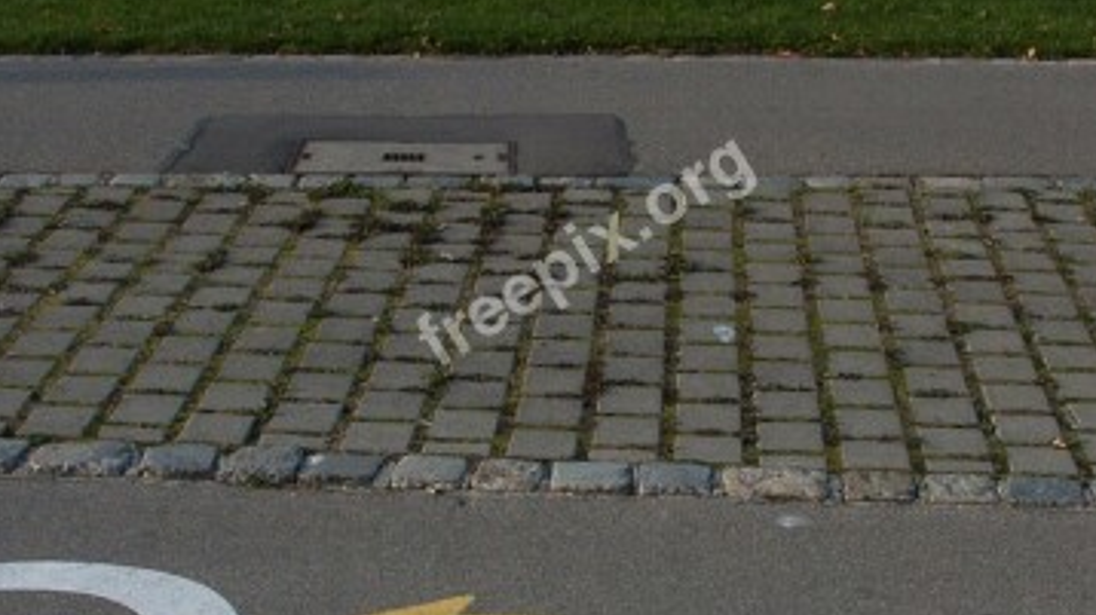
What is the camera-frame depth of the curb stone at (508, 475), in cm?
543.0
